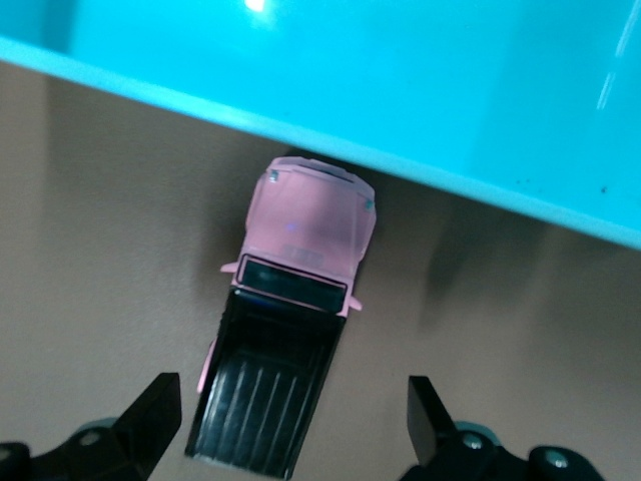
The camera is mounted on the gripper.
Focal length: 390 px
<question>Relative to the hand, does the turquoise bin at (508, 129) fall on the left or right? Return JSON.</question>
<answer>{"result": "right"}</answer>
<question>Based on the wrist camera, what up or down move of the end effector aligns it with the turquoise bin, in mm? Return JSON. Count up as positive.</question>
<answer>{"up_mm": 107}</answer>
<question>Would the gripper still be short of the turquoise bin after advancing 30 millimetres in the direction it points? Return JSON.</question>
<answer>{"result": false}</answer>
